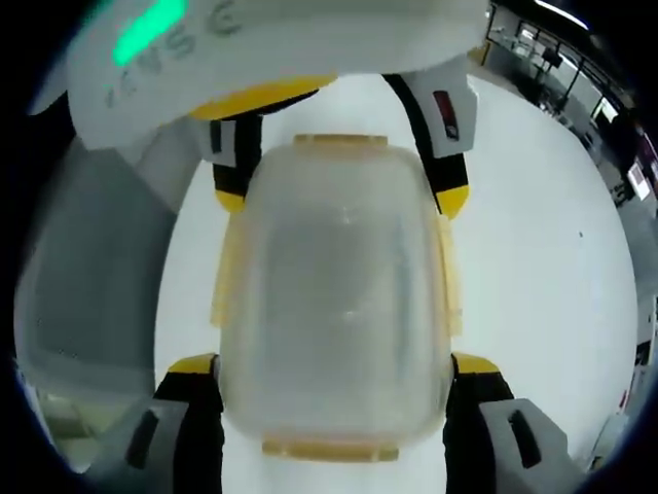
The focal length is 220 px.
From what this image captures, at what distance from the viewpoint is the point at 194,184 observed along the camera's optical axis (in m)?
0.21

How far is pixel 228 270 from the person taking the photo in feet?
0.33

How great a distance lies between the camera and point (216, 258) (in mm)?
178

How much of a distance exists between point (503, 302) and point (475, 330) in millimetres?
43

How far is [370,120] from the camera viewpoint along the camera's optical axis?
9.42 inches

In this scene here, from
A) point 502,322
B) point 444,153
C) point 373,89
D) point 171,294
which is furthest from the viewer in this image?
point 373,89

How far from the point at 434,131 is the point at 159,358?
0.877 ft

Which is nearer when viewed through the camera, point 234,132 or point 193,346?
point 234,132

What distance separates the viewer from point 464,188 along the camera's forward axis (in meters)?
0.09

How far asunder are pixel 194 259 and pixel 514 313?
31.0cm

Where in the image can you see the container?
(334, 309)

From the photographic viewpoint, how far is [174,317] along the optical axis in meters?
0.16

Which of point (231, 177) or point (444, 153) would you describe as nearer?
point (444, 153)

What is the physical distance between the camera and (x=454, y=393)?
0.215ft

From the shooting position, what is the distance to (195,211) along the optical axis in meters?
0.20

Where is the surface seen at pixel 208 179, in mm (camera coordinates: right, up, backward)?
(-145, 86, -215)

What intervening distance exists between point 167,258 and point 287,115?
0.23m

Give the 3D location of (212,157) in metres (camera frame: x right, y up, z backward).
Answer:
(-0.066, 0.052, -0.098)

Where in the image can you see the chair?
[82, 288]
